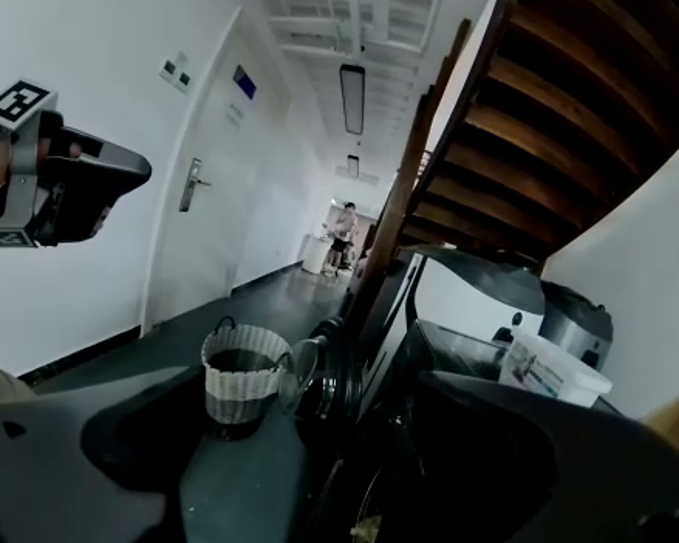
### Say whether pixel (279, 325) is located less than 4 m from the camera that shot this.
Yep.

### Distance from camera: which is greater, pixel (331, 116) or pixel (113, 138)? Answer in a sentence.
Between pixel (113, 138) and pixel (331, 116), the one that lies farther from the camera is pixel (331, 116).

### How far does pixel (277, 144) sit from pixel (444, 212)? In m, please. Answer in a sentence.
Measured in 3D, the distance from pixel (444, 212) to pixel (277, 144) is 1.69 m.

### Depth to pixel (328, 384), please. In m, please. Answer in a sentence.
The depth at pixel (328, 384) is 0.70 m.

